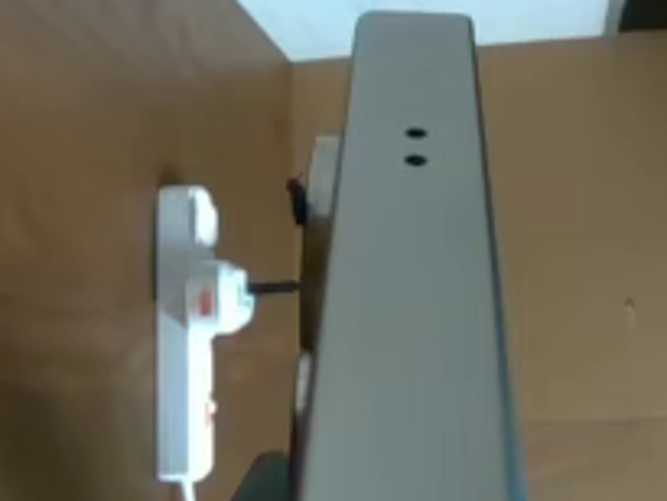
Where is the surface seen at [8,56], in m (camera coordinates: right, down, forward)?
(-0.170, -0.102, 0.554)

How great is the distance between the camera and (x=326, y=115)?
47.34 inches

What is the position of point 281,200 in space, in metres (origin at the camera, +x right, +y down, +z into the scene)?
(-0.056, -0.058, 1.171)

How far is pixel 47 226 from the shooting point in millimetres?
594

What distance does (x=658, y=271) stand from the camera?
3.598ft

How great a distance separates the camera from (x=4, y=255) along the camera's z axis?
54.7 centimetres

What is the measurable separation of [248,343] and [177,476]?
0.899 ft

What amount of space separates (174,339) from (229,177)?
250mm

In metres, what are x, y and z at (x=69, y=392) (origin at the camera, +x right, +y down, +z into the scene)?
(-0.149, 0.079, 0.619)

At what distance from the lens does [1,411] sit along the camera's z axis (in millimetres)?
542

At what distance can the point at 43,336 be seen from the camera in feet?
1.93

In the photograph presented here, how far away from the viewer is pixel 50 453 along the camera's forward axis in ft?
1.95

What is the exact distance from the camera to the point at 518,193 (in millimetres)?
1141

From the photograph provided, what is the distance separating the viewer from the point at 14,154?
1.840 feet
